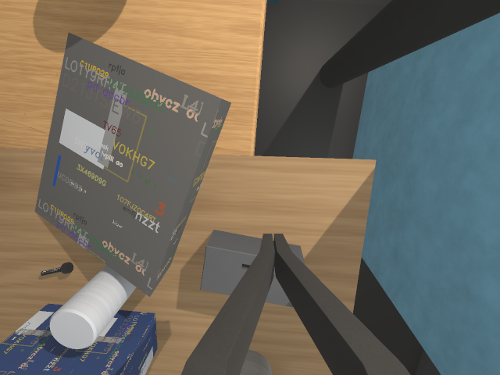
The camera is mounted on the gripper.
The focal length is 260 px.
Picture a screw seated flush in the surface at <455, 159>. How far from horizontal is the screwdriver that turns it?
roughly 0°
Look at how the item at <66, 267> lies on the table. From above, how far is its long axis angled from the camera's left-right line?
roughly 15°
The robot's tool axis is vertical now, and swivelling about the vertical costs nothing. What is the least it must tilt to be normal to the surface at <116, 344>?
roughly 90°
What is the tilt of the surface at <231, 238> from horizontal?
roughly 90°
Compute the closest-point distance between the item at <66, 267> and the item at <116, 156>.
roughly 1.3 in
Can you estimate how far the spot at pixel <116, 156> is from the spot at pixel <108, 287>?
roughly 3.8 in
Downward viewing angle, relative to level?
roughly 74°
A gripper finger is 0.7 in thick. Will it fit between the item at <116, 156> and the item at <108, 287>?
no
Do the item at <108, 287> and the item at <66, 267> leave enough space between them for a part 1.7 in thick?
no
